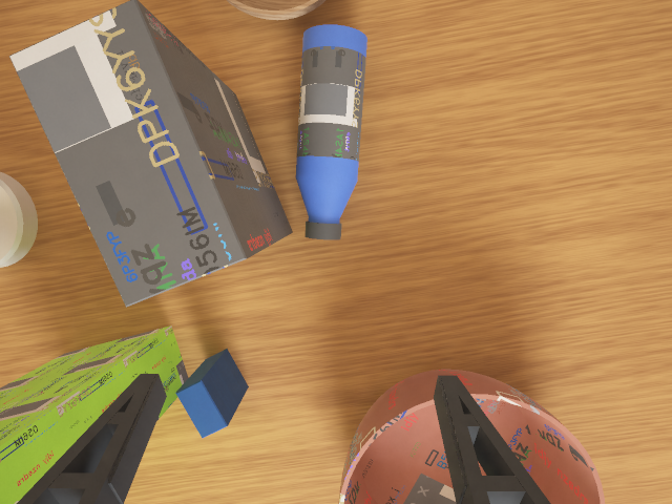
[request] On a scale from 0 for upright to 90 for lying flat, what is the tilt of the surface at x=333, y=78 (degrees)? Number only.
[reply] 86
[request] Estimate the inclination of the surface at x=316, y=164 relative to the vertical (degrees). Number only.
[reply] 73
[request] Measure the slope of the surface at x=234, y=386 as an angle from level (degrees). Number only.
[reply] 90
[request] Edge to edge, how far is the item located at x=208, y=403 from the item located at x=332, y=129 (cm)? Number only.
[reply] 13
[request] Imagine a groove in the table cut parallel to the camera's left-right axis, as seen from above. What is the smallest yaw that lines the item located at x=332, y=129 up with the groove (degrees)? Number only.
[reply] 86
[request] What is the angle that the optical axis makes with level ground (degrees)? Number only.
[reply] 83
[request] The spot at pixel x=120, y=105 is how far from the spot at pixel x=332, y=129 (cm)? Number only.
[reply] 16
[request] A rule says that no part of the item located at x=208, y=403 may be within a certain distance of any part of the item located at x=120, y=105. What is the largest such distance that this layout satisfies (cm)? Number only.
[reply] 8
